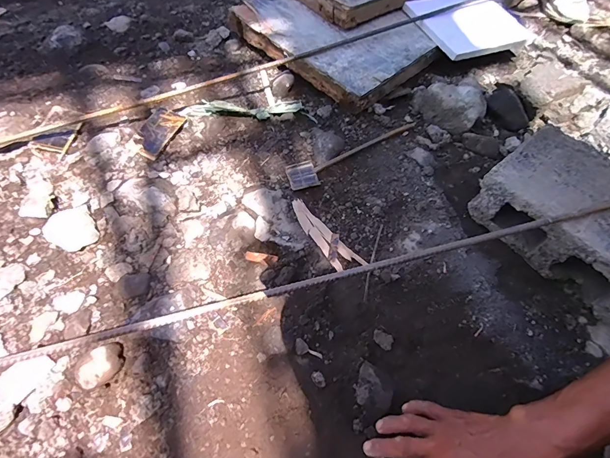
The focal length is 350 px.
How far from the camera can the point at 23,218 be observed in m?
0.596

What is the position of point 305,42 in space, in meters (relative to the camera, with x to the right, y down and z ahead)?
(0.001, -0.448, 0.801)

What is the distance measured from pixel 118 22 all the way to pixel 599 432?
46.70 inches

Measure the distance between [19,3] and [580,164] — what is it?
4.494ft

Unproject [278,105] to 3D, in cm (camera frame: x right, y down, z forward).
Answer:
(-6.0, -28.5, 78.0)

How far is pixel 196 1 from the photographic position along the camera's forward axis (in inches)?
38.92

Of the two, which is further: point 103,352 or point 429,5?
point 429,5

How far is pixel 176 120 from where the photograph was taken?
719mm

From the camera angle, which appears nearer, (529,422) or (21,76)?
(529,422)

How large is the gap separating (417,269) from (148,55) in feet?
2.630

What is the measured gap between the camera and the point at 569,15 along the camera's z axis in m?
1.047

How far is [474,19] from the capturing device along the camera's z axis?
0.860 meters

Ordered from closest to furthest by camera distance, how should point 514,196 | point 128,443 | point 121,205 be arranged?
point 128,443
point 514,196
point 121,205

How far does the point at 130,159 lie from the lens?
672 millimetres

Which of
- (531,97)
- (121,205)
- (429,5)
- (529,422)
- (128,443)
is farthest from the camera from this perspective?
(429,5)

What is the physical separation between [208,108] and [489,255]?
24.62 inches

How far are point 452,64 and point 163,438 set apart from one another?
96.3 cm

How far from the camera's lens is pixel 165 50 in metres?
0.861

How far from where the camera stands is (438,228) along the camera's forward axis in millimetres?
608

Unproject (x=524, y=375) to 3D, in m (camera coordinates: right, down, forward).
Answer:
(0.318, 0.209, 0.505)

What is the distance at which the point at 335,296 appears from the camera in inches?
22.74

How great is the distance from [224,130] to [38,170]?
34.1 cm

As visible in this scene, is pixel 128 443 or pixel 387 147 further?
pixel 387 147
